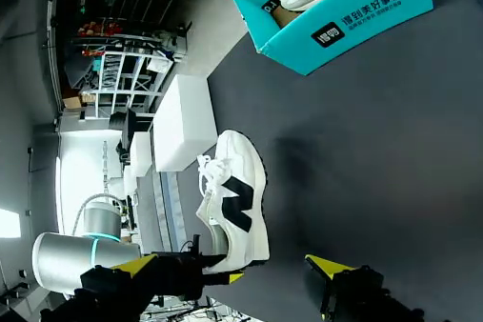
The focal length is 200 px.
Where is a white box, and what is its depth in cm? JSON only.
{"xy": [185, 132], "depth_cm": 64.7}
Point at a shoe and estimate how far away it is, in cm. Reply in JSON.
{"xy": [233, 175], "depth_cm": 38.4}
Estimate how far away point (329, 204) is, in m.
0.398
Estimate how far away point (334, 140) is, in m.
0.375
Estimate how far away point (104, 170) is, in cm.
351.2
